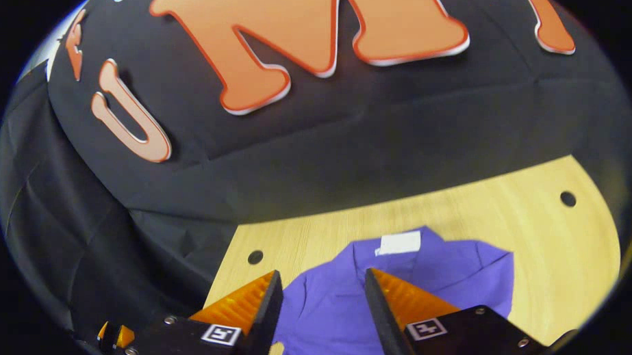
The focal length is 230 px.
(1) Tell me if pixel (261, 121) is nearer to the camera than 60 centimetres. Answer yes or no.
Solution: Yes.
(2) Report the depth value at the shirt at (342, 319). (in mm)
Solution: 295 millimetres.
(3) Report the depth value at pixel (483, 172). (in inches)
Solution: 15.2 inches.
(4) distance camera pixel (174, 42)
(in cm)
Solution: 19.7 centimetres.
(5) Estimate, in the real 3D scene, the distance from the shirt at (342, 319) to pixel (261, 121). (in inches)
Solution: 15.3 inches.
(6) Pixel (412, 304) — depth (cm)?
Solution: 8.7 centimetres.
